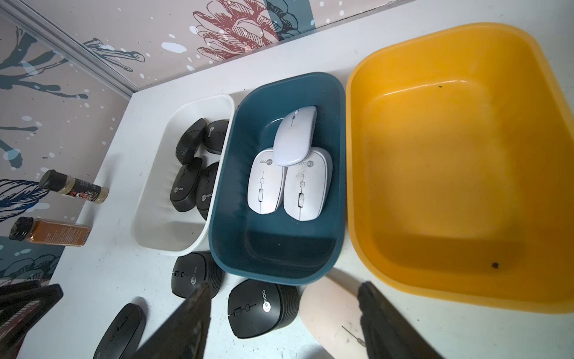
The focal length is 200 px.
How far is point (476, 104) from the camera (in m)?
0.238
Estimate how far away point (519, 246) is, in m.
0.184
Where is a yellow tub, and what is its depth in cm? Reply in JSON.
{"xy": [449, 174], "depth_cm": 22.5}
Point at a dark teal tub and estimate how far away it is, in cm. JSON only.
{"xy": [272, 274], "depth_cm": 21.0}
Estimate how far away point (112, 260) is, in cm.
40.8
